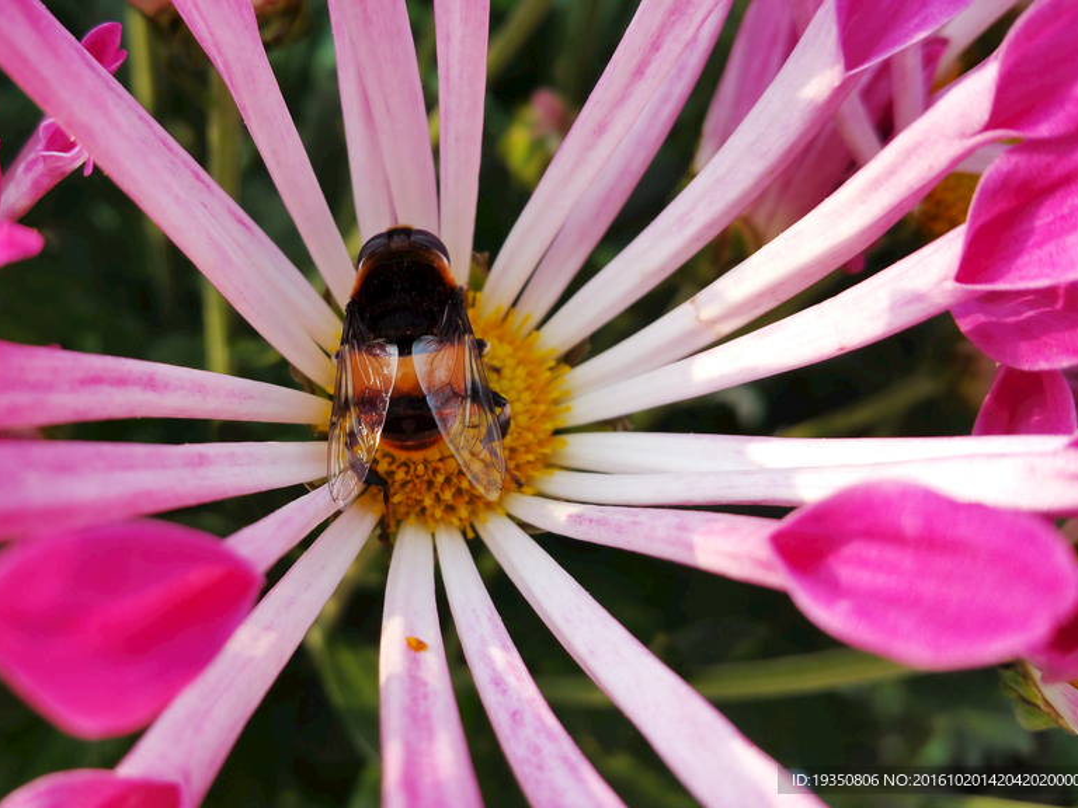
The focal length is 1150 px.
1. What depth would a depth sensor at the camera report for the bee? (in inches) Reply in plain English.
Relative to the camera, the bee sits at a depth of 2.2 inches.
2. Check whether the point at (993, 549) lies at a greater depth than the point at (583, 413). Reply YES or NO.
NO
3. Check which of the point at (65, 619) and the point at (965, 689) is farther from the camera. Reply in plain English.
Of the point at (65, 619) and the point at (965, 689), the more distant from the viewpoint is the point at (965, 689).
